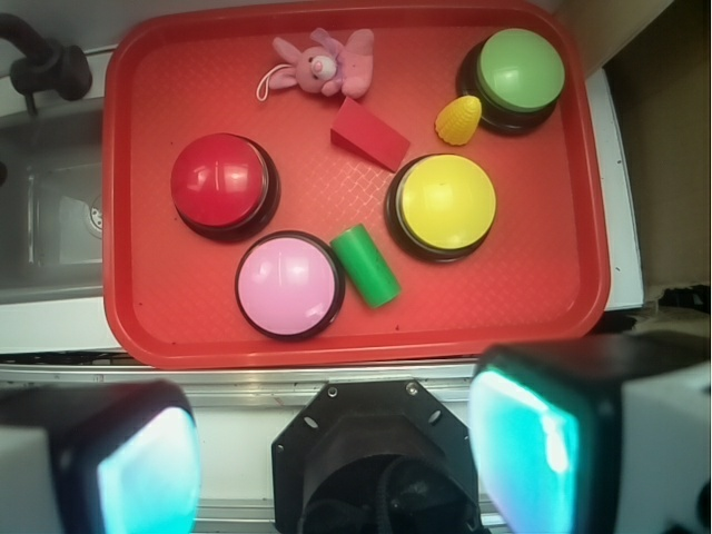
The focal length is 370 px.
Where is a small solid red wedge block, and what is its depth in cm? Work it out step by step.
Location: (369, 134)
Endpoints: (335, 117), (405, 155)
Span in pixels = √((405 - 335)² + (155 - 117)²) = 80 px
True span ≈ 6.4 cm
Depth = focal length · true span / span in pixels = 370 · 6.4 / 80 = 29.6 cm
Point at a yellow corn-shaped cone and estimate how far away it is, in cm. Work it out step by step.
Location: (458, 119)
Endpoints: (442, 139), (480, 101)
Span in pixels = √((480 - 442)² + (139 - 101)²) = 54 px
True span ≈ 4.1 cm
Depth = focal length · true span / span in pixels = 370 · 4.1 / 54 = 28.1 cm
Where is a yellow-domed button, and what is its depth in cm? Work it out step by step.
Location: (445, 204)
Endpoints: (401, 202), (495, 202)
Span in pixels = 495 - 401 = 94 px
True span ≈ 7.2 cm
Depth = focal length · true span / span in pixels = 370 · 7.2 / 94 = 28.3 cm
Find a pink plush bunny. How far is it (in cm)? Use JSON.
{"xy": [323, 63], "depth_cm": 28.0}
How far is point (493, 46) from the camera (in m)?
0.274
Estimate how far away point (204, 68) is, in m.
0.311
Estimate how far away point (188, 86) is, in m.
0.310
